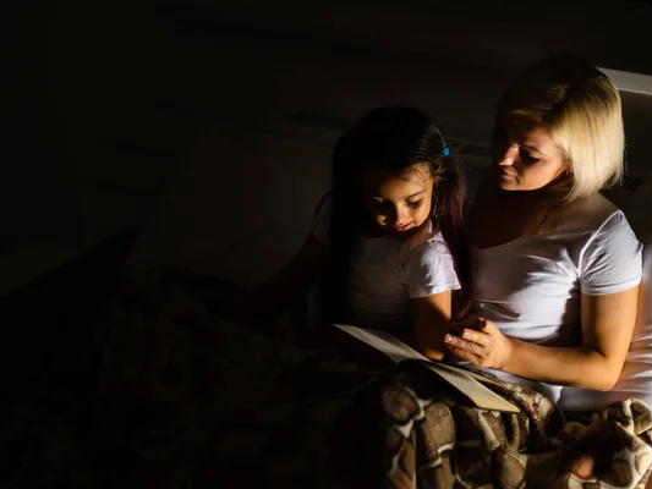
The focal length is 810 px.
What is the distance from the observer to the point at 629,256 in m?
1.21

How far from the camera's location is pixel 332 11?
1826 millimetres

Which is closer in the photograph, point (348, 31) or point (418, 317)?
point (418, 317)

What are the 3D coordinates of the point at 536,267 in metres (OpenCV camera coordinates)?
(0.33, 0.03, 1.26)

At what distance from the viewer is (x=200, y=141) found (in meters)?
1.79

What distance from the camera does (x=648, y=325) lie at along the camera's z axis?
1274mm

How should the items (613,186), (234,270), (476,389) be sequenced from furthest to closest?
(234,270) → (613,186) → (476,389)

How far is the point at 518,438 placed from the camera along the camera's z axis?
1.15m

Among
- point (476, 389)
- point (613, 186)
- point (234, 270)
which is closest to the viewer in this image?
point (476, 389)

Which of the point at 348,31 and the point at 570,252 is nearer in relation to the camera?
the point at 570,252

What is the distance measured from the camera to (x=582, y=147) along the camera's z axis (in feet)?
3.82

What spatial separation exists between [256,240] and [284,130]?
0.27m

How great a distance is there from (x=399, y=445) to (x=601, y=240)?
440 millimetres

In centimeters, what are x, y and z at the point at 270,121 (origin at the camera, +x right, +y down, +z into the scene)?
(-13, -28, 186)

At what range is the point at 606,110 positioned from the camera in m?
1.17

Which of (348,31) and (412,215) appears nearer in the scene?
(412,215)

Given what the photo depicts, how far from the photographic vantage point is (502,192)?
4.40 ft

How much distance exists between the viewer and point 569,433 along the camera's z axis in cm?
121

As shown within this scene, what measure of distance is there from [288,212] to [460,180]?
506mm

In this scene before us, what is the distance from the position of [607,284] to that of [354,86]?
2.80 ft

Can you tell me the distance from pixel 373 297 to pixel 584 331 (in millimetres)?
336

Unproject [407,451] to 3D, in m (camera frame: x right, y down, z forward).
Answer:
(0.11, 0.27, 1.06)

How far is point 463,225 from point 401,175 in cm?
19
